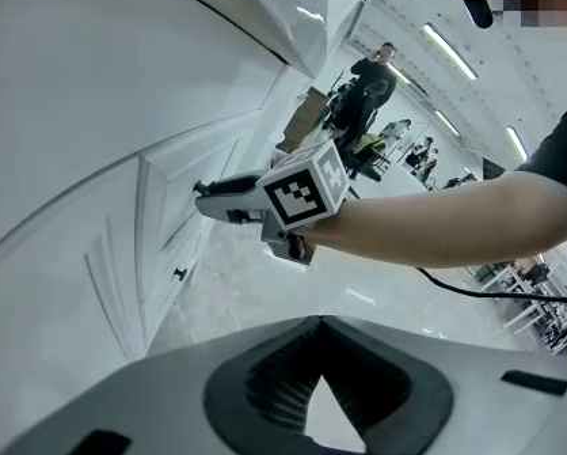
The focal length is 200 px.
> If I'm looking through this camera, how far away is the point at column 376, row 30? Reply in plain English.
The camera is 3.28 m from the point at column 376, row 30.
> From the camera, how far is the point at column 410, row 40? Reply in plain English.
That's 2.72 m.
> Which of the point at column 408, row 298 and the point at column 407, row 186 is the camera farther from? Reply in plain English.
The point at column 407, row 186 is farther.
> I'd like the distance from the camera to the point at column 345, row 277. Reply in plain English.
Depth: 1.22 m.
